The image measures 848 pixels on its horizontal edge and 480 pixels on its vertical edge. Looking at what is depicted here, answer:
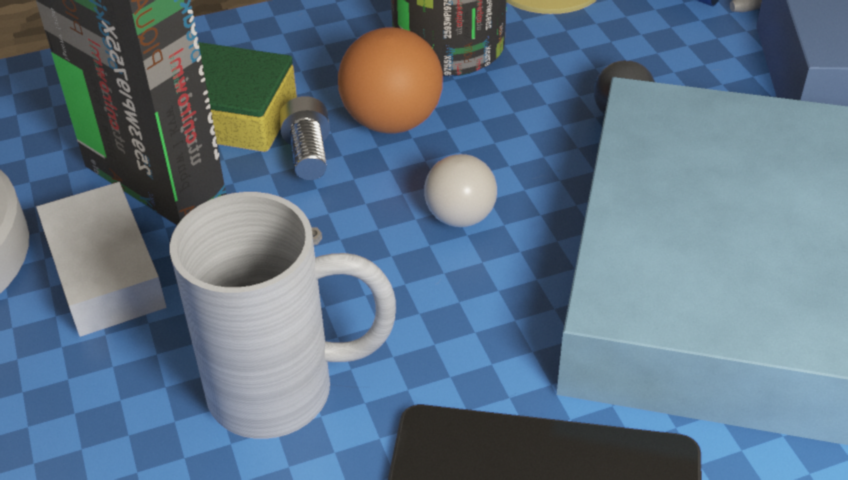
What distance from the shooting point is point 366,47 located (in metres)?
0.718

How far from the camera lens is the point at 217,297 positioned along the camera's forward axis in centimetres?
51.7

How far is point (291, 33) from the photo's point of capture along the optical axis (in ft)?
2.749

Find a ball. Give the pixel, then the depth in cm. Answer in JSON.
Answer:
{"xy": [390, 80], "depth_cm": 71.0}

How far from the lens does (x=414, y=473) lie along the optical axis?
1.856 ft

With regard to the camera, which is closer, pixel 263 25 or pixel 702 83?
pixel 702 83

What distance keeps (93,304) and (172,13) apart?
161 millimetres

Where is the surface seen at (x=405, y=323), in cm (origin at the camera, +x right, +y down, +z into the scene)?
(-1.0, 4.6, 64.4)

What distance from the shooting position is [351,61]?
721 mm

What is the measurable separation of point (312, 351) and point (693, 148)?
25.2 centimetres

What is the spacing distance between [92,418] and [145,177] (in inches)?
6.14

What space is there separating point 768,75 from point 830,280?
24.4cm

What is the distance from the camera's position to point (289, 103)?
73.6 cm

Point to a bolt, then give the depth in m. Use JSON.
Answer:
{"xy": [306, 135], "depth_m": 0.719}

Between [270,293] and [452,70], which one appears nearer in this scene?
[270,293]

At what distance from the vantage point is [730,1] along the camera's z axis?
85.7 centimetres

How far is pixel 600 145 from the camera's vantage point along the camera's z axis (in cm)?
66.8

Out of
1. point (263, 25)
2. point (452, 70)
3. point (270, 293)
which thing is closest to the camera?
point (270, 293)

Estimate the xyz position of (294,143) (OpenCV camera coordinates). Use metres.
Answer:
(-0.080, -0.060, 0.721)
